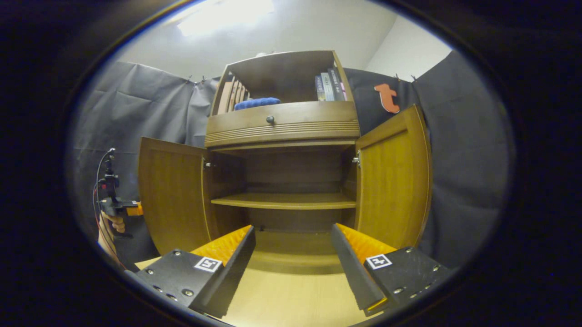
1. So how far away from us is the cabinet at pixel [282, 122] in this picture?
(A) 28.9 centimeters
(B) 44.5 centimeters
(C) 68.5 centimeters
B
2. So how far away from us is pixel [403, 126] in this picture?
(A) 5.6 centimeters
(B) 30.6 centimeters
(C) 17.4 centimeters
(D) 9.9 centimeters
C
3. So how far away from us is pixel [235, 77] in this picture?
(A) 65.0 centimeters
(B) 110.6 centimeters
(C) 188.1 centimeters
A
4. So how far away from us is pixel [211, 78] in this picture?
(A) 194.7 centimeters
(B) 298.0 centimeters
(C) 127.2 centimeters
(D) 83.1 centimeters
D
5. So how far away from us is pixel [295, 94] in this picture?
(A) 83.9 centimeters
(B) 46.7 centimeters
A
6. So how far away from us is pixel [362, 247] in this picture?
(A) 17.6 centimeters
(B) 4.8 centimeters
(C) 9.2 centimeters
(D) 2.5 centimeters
C
